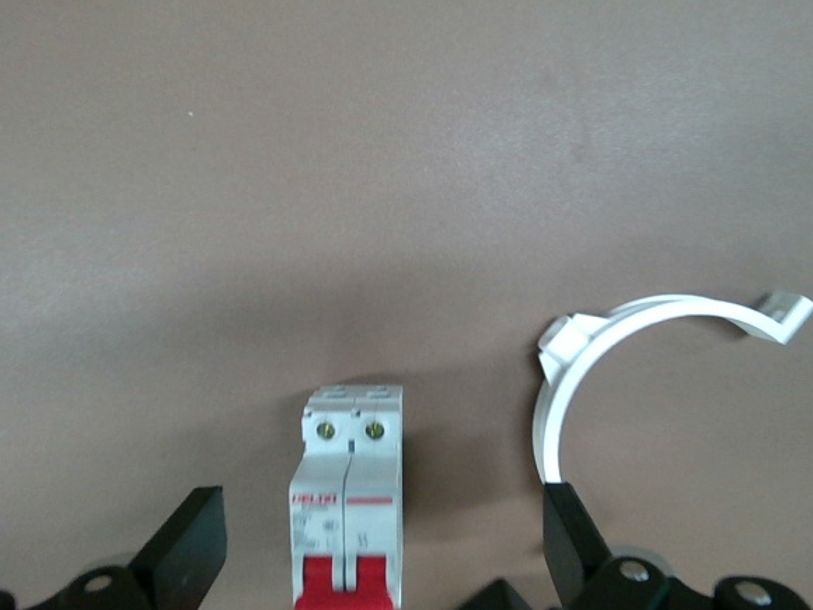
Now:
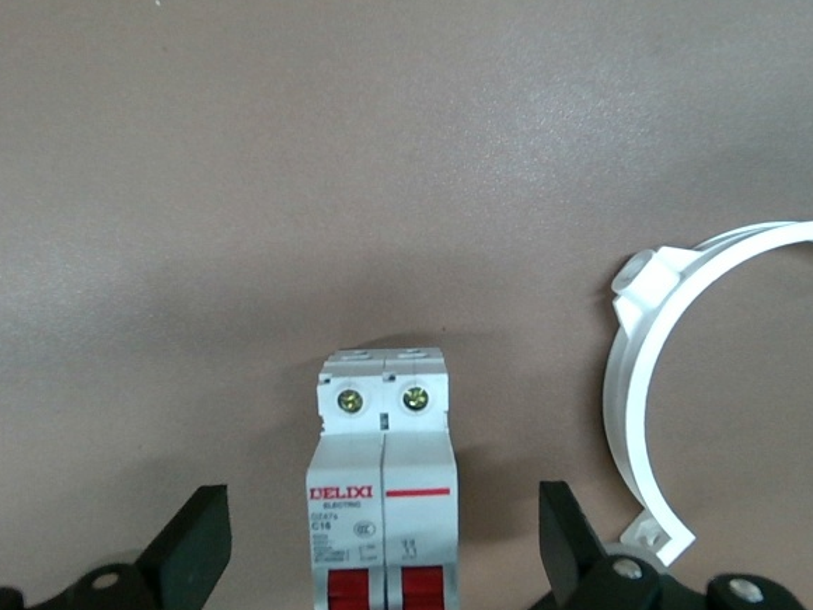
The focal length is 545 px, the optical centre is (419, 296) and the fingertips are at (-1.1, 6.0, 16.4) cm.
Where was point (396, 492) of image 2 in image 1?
[354, 500]
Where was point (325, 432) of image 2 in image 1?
[307, 452]
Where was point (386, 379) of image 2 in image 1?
[353, 415]
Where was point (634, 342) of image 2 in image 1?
[552, 389]
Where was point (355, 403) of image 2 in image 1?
[329, 432]
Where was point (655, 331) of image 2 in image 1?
[567, 381]
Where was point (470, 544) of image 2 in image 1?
[415, 533]
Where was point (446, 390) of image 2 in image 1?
[399, 423]
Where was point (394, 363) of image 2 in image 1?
[362, 402]
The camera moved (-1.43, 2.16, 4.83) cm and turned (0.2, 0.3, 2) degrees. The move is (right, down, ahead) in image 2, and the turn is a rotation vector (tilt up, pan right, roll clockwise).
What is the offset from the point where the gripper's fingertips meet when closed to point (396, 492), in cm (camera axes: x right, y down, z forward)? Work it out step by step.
Same point in image 1: (354, 500)
Lens distortion: small
Corrected for the turn = (354, 500) rotated by (-0.2, -0.3, -2) degrees = (358, 504)
Shift in x = 358 - 396 = -38 px
Pixels from centre = 358 - 419 = -61 px
Depth = (focal length * move right - pixels from centre * move ahead) / shift = (545 * (-1.43) - (-61) * 4.83) / (-38) = (-779.35 - (-294.63)) / (-38) = -484.72 / (-38) = 12.8 cm
Right of the camera = (x - centre x) * depth / focal length = (396 - 419) * 12.8 / 545 = -0.5 cm
Down from the camera = (y - centre y) * depth / focal length = (492 - 296) * 12.8 / 545 = 4.6 cm
Offset = (right, down, depth) - fingertips = (-0.5, 4.6, 12.8) - (-1.1, 6.0, 16.4) = (0.6, -1.4, -3.6) cm
If I closed now, would that point be between the fingertips? maybe
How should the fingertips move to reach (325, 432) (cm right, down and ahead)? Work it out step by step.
Same point in image 1: (307, 452)
Lens distortion: small
Corrected for the turn = (307, 452) rotated by (-0.2, -0.3, -2) degrees = (309, 458)
Shift in y = 458 - 432 = 26 px
Pixels from centre = 458 - 296 = 162 px
Depth = (focal length * move down - pixels from centre * move ahead) / shift = (545 * 2.16 - 162 * 4.83) / 26 = (1177.2 - 782.46) / 26 = 394.74 / 26 = 15.2 cm
Right of the camera = (x - centre x) * depth / focal length = (325 - 419) * 15.2 / 545 = -2.6 cm
Down from the camera = (y - centre y) * depth / focal length = (432 - 296) * 15.2 / 545 = 3.8 cm
Offset = (right, down, depth) - fingertips = (-2.6, 3.8, 15.2) - (-1.1, 6.0, 16.4) = (-1.5, -2.2, -1.2) cm
If I closed now, would that point be between the fingertips? no
